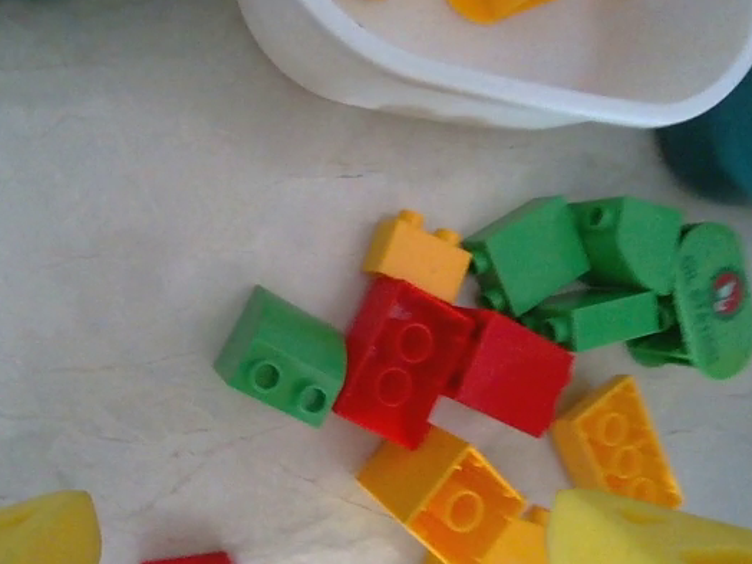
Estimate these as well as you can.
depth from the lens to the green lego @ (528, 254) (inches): 8.0
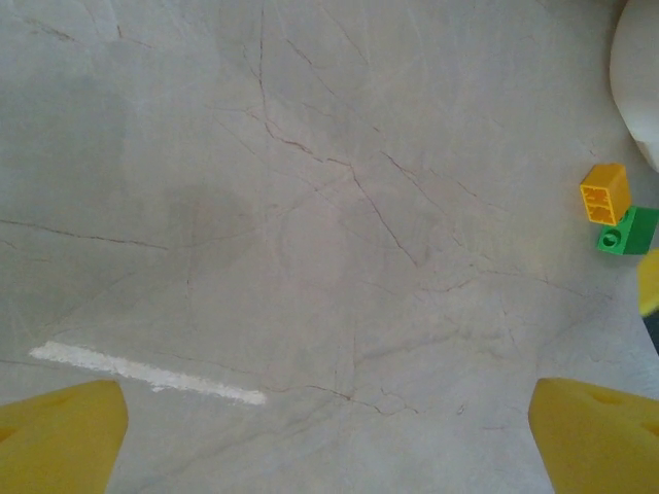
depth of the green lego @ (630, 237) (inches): 10.0
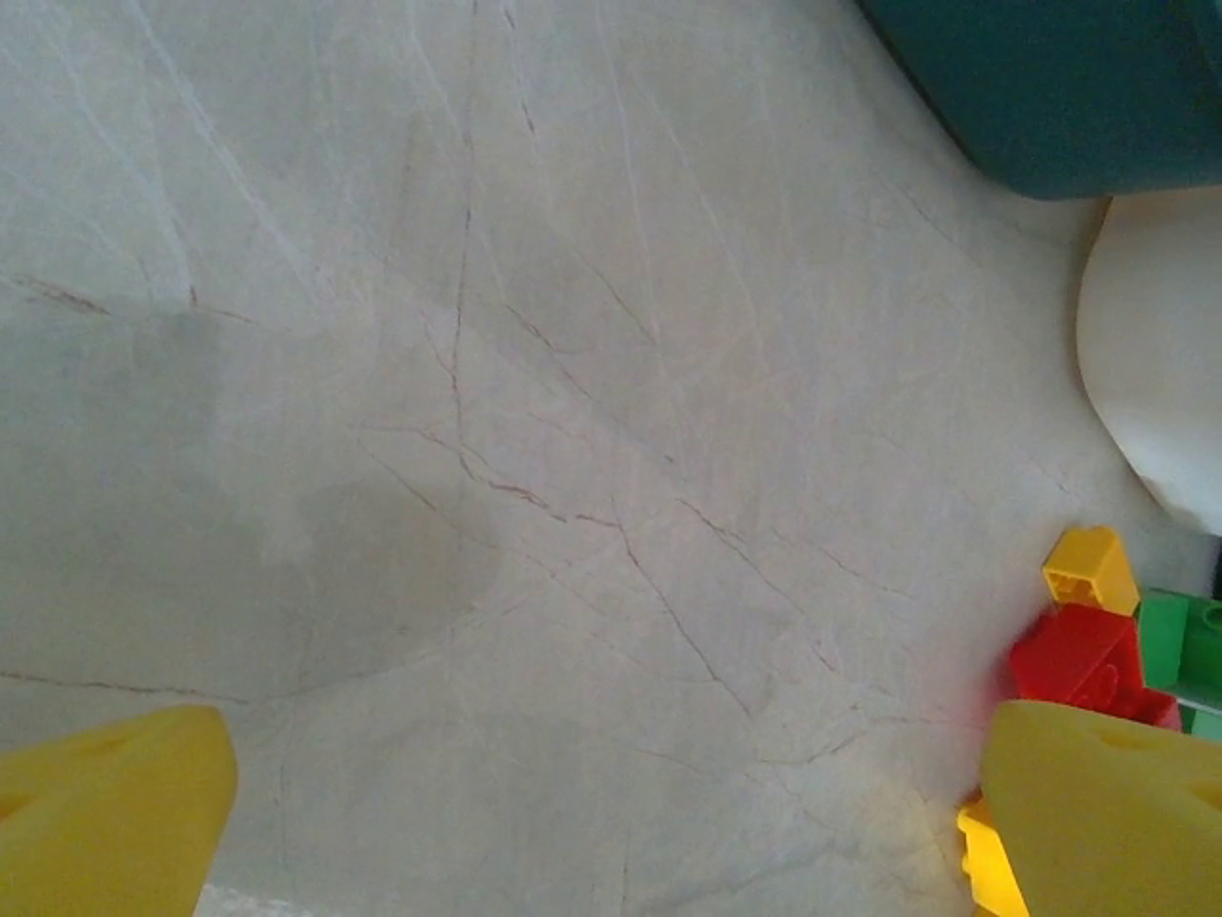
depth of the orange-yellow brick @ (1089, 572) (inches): 8.9
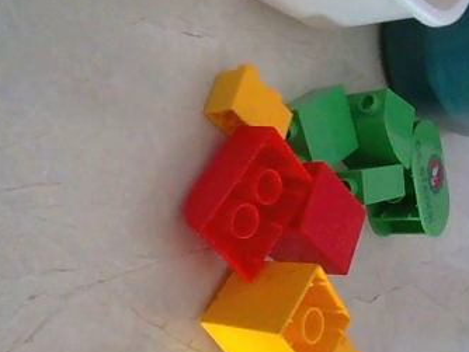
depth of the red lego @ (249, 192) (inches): 7.8
